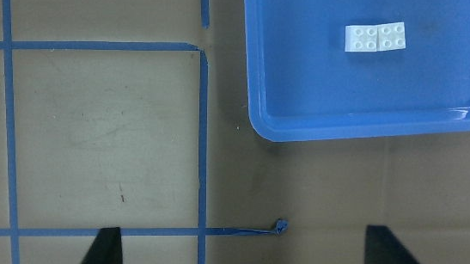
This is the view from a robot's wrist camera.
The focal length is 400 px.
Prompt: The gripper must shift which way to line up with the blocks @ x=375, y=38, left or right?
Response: Right!

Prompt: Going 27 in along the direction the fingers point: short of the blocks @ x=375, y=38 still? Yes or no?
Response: No.

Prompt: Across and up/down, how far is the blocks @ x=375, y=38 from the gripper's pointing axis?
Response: Right by 7.2 in, up by 3.3 in.

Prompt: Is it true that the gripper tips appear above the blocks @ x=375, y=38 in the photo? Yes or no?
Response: No.

